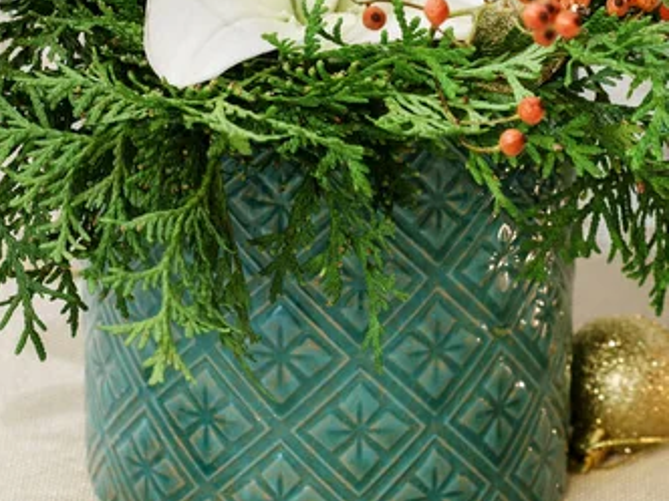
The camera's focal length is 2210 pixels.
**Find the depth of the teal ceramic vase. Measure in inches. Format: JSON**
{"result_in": 27.1}

